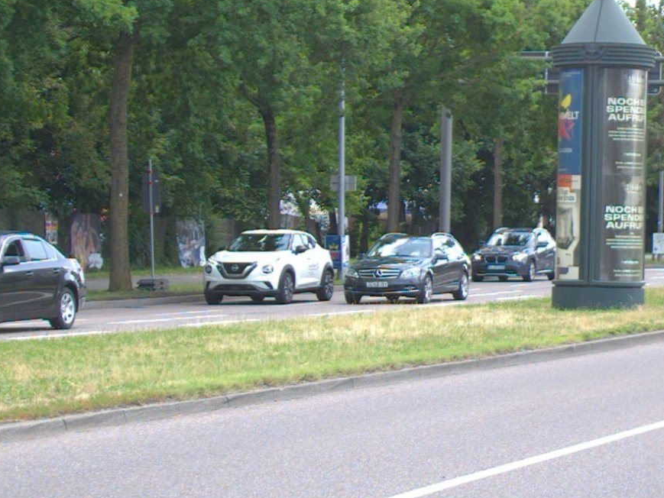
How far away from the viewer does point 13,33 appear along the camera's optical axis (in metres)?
47.6

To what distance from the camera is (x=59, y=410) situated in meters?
17.9

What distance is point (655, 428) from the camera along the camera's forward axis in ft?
66.4

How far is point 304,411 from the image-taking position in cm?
2026

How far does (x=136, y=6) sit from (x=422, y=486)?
3397 centimetres

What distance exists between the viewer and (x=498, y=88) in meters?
77.5

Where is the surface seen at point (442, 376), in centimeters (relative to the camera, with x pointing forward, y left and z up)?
(2503, -106, -121)

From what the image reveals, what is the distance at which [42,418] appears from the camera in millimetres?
17341

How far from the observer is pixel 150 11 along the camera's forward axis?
48.4 metres

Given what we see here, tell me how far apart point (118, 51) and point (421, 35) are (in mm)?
8280

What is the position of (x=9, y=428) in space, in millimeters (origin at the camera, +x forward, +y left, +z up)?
(16894, 2083, -1154)

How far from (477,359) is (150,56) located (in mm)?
31163

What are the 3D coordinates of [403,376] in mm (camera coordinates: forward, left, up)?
(24272, -668, -1182)

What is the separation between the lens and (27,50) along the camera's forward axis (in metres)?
47.4

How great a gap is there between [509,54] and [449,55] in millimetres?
1848

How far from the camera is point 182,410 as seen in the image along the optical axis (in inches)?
767

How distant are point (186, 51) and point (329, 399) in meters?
36.8

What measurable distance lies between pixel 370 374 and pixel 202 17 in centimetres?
3392
